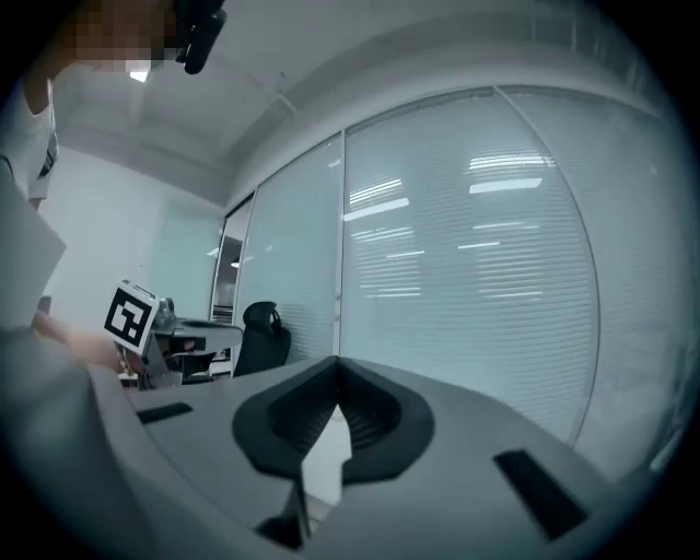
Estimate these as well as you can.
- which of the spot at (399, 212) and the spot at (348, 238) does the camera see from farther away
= spot at (348, 238)
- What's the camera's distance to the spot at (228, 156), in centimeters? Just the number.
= 206.0
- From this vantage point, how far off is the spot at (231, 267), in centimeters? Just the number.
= 242.4
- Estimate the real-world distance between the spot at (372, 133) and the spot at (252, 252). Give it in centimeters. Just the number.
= 132.9
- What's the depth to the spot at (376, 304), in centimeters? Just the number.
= 69.2
